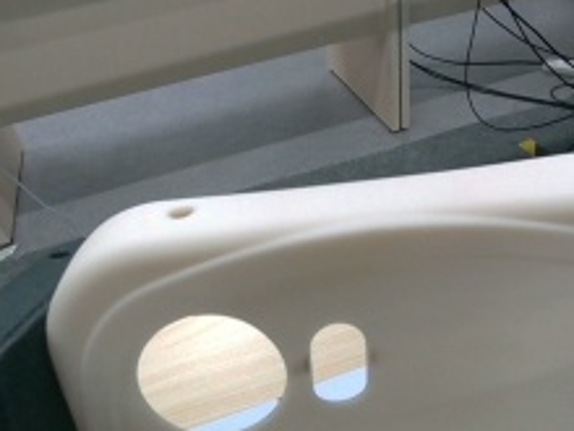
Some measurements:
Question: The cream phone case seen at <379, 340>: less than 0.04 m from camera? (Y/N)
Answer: N

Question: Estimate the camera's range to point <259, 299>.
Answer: Approx. 0.07 m

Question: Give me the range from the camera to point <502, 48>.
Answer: Approx. 2.10 m

